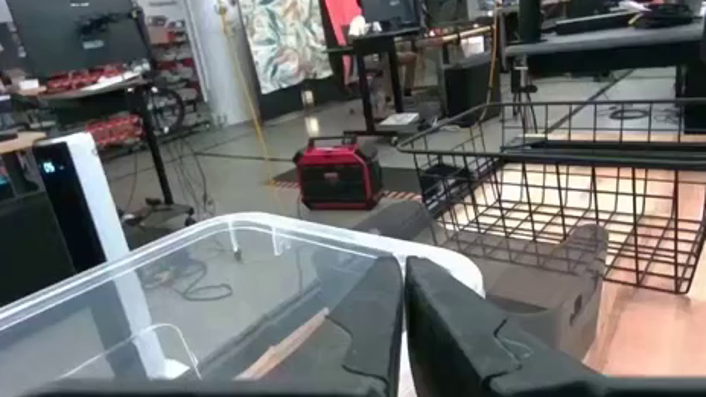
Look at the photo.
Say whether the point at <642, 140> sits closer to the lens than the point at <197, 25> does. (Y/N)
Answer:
Y.
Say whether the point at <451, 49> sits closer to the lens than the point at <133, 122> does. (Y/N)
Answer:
N.
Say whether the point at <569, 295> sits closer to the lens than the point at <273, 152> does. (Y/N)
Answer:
Y.
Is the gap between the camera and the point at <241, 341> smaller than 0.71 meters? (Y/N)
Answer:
Y.
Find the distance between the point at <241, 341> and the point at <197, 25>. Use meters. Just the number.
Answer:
5.03
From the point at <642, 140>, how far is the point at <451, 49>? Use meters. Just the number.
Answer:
3.57
